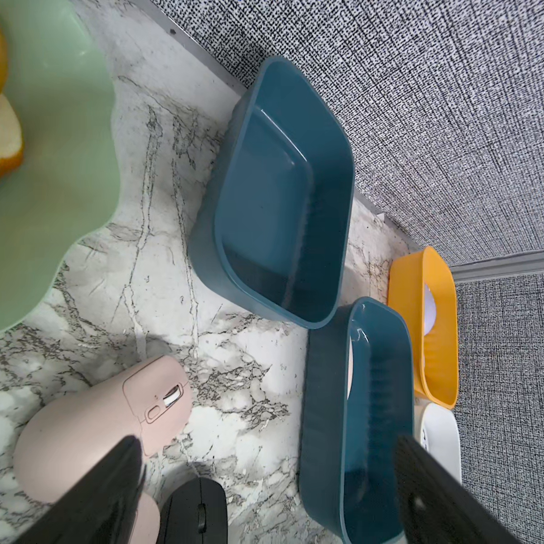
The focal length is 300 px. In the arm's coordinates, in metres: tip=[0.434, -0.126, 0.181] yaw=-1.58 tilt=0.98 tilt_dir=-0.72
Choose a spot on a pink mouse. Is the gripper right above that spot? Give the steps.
Pink mouse: pixel (142, 403)
Where the gripper would land: (110, 399)
Gap right in the picture ~ 0.019 m
Gap up in the picture ~ -0.003 m
Picture right, in the arm's axes = (cos(yaw), sin(yaw)) = (cos(-1.58), sin(-1.58)) = (-0.009, -1.000)
Picture up, in the arm's axes = (-sin(yaw), cos(yaw)) = (1.000, -0.009)
Move = gap right * picture right + gap up * picture up = 0.019 * (-0.009, -1.000) + (-0.003) * (1.000, -0.009) = (-0.003, -0.019) m
Goal = tip + move = (0.434, -0.126) + (-0.003, -0.019) = (0.431, -0.145) m
Length of the move = sqrt((-0.003)**2 + (-0.019)**2) = 0.019 m
Lined up (within 0.02 m)? 0.019 < 0.02, so yes
